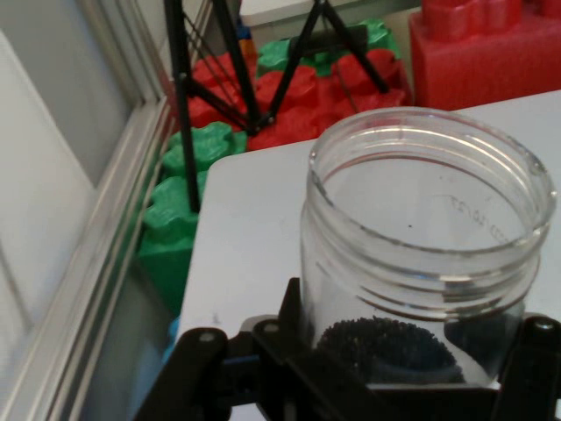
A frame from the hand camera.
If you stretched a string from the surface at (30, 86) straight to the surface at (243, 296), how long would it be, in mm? Just about 428 mm.
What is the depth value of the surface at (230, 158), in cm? Approximately 75.7 cm.
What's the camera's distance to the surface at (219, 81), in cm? 106.6 cm from the camera.
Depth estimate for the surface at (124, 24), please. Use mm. Roughly 938 mm from the viewpoint.
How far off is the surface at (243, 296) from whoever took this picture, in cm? It's about 54.4 cm away.
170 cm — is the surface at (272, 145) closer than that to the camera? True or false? True.
